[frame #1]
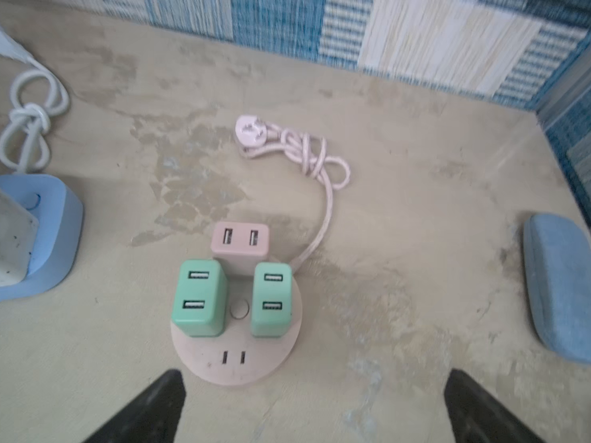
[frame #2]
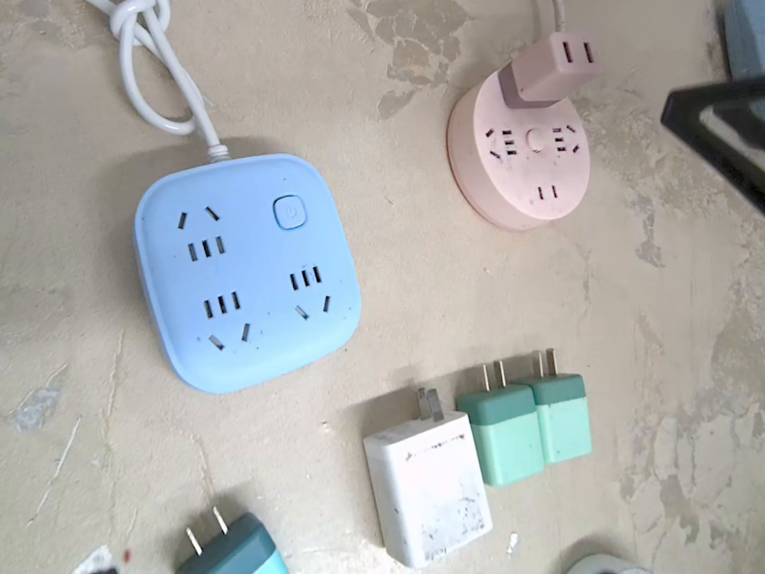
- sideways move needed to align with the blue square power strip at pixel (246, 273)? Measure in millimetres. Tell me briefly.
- 48 millimetres to the left or so.
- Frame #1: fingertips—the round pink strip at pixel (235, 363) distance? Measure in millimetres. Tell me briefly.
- 121 millimetres.
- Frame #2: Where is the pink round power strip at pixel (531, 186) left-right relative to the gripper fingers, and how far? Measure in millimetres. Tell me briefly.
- Best guess: 117 millimetres to the right.
